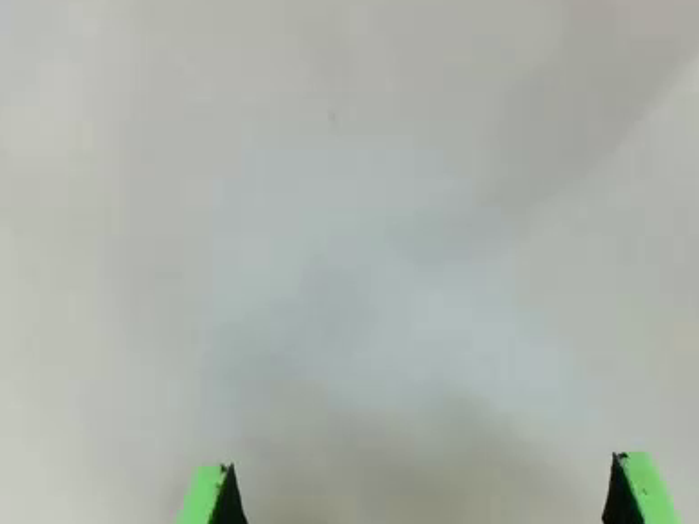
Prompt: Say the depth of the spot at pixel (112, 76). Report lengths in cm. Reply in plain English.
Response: About 26.0 cm.

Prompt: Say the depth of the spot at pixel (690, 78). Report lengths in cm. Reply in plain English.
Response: About 27.8 cm.

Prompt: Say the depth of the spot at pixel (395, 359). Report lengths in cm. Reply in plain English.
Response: About 24.9 cm.

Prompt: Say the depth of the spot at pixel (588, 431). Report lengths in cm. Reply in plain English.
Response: About 24.8 cm.

